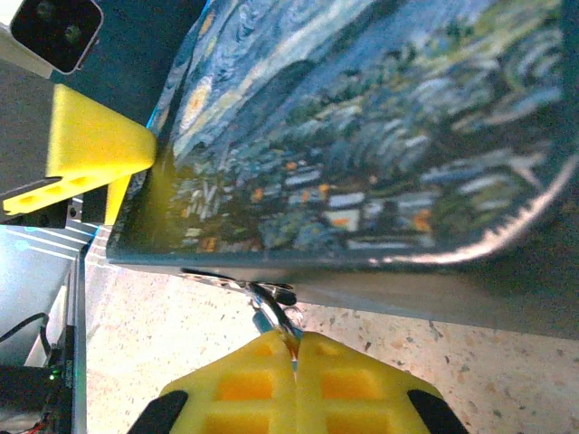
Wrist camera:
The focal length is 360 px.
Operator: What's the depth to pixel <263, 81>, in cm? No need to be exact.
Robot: Approx. 9 centimeters
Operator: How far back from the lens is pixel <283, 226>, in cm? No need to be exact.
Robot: Approx. 6 centimeters
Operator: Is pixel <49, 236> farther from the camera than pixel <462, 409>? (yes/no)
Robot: Yes
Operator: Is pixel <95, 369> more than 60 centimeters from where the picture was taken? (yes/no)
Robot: No
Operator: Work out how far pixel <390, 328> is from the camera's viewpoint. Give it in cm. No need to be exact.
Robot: Approx. 12 centimeters
